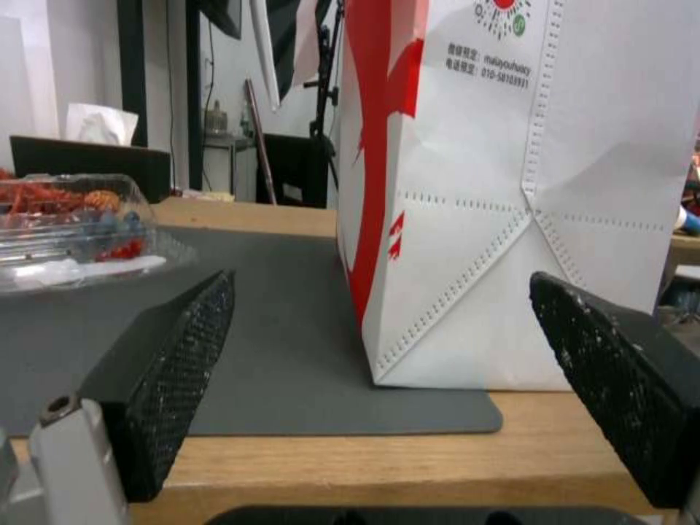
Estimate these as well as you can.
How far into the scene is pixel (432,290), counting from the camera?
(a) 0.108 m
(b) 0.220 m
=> b
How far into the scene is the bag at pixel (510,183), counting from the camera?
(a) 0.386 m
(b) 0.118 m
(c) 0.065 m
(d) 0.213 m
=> d
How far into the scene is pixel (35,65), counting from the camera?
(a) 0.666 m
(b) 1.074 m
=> a
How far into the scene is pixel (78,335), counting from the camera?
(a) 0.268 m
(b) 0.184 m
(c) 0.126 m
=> a
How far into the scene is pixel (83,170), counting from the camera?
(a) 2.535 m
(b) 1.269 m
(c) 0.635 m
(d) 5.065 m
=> c
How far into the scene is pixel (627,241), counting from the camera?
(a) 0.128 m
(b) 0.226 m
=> b
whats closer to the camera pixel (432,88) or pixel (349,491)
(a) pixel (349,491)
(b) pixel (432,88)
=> a
